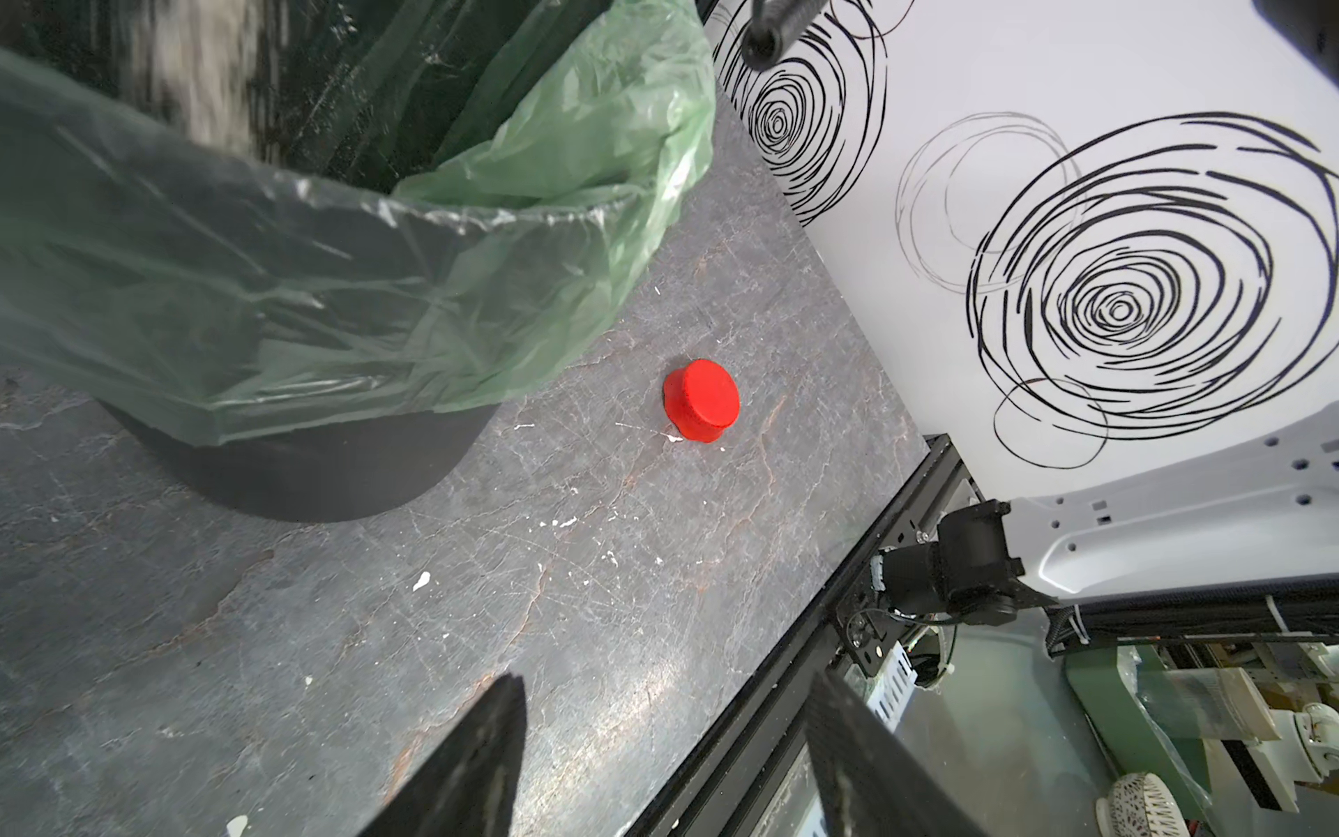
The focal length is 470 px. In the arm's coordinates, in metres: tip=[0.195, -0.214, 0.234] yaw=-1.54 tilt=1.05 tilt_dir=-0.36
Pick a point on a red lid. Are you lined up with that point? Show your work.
Red lid: pixel (699, 388)
Where the gripper would land if it went straight down: (441, 676)
Offset right in the image ≈ 0.168 m
Offset up in the image ≈ 0.215 m
Image right, in the arm's axes = (cos(yaw), sin(yaw)) = (cos(-1.54), sin(-1.54)) = (0.031, -1.000)
Image up, in the arm's axes = (-sin(yaw), cos(yaw)) = (1.000, 0.031)
Move = offset right × image right + offset up × image up = 0.168 × (0.031, -1.000) + 0.215 × (1.000, 0.031) = (0.220, -0.161) m
New position = tip + move = (0.195, -0.214) + (0.220, -0.161) = (0.415, -0.375) m
Length of the move = √(0.220² + (-0.161)²) = 0.273 m
Lined up (within 0.02 m)? 0.273 ≥ 0.02, so no
